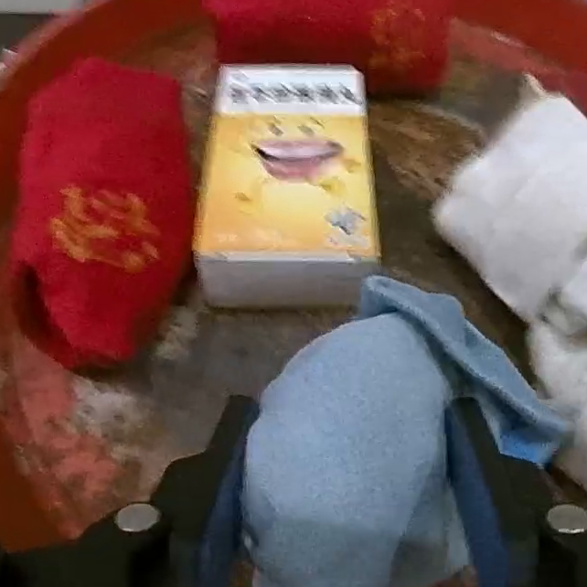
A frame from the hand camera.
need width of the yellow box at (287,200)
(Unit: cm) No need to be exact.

5 centimetres, roughly.

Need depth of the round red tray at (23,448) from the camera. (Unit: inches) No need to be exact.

Estimated at 5 inches.

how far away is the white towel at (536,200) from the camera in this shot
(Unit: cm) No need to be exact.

16 centimetres or so.

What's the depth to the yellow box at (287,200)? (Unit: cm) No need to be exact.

That's 16 centimetres.

